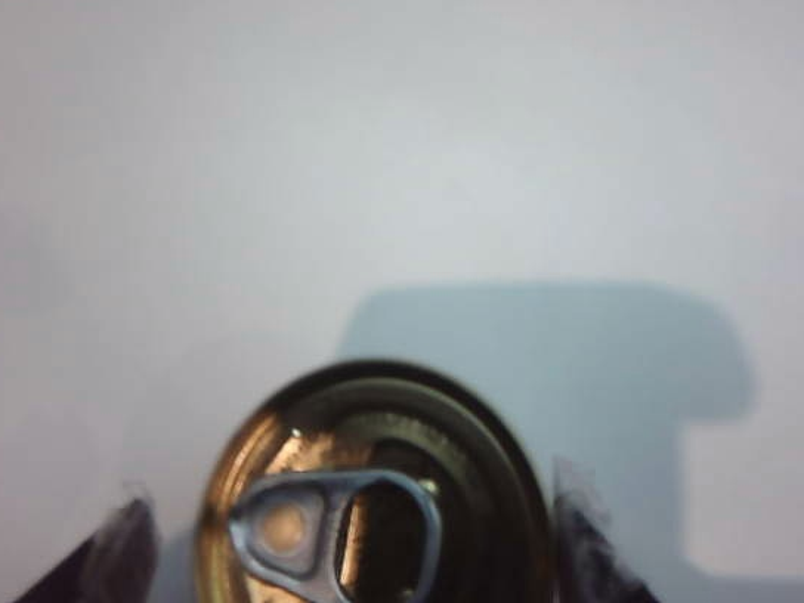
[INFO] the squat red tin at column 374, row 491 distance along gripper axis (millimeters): 6
